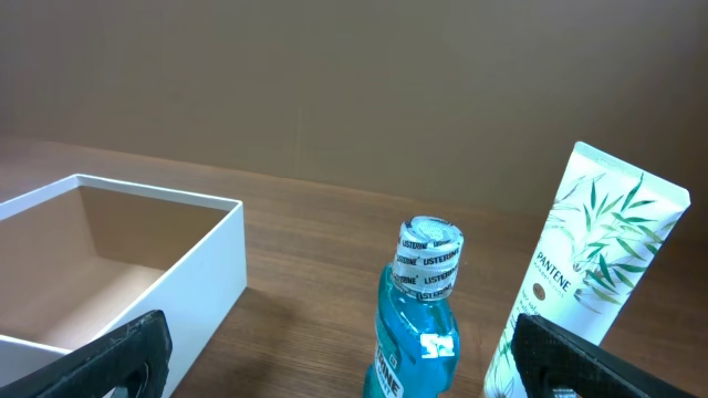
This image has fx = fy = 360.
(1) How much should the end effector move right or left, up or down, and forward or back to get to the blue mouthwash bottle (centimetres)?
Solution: right 3; down 6; forward 6
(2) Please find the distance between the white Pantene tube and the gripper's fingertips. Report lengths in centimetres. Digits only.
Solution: 16
